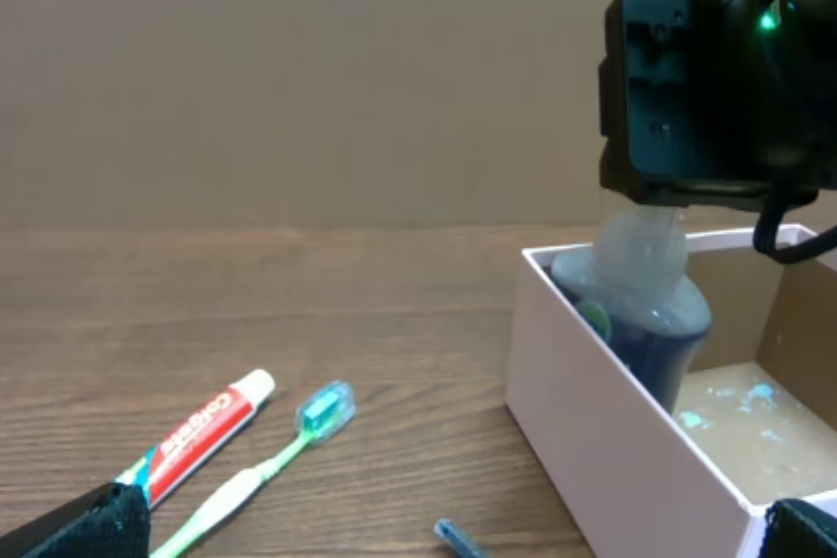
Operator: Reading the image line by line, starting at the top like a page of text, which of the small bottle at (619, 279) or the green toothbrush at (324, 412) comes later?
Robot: The green toothbrush.
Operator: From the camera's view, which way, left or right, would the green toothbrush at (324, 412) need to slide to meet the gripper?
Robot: Right.
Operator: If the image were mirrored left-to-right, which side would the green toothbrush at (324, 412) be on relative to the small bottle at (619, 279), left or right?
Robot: Right.
